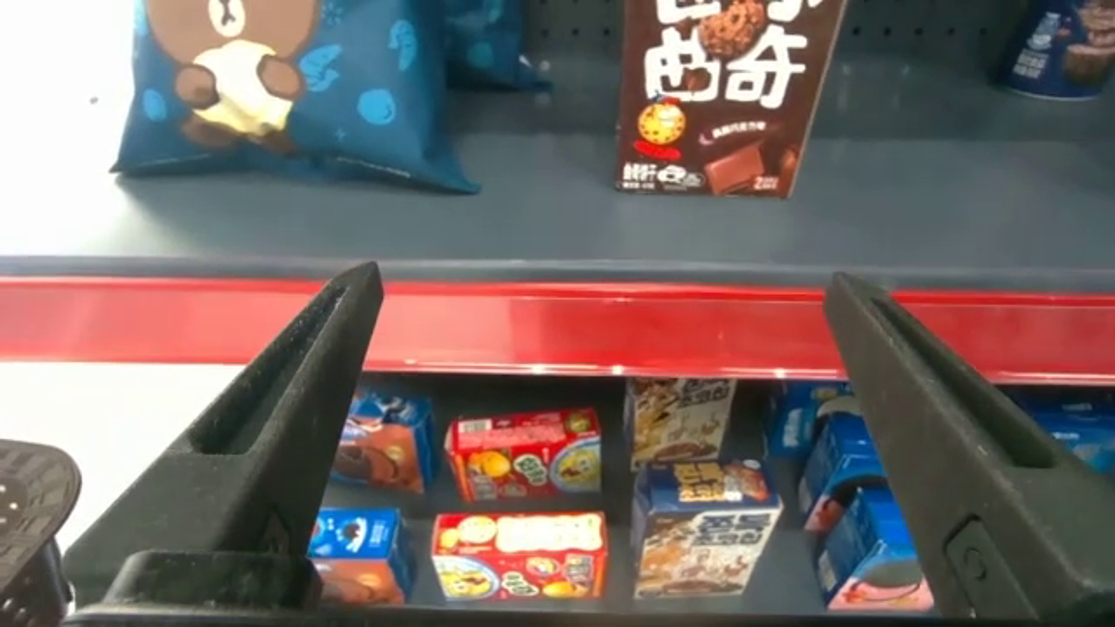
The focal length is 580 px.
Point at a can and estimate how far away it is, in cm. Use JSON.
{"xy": [1058, 60], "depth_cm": 37.7}
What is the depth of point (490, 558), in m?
0.47
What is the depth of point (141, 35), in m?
0.25
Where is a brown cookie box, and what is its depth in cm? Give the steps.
Position in the image: (725, 58)
Endpoints: (623, 93), (816, 98)
Apparent size = √((816 − 623)² + (98 − 93)²) = 193 px
True size ≈ 8.7 cm
Distance = focal length × true size ÷ apparent size = 580 × 8.7 ÷ 193 = 26.1 cm
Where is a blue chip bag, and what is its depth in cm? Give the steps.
Position in the image: (291, 86)
Endpoints: (134, 79), (444, 95)
Apparent size = √((444 − 134)² + (95 − 79)²) = 310 px
True size ≈ 14.1 cm
Distance = focal length × true size ÷ apparent size = 580 × 14.1 ÷ 310 = 26.4 cm
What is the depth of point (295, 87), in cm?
25.2
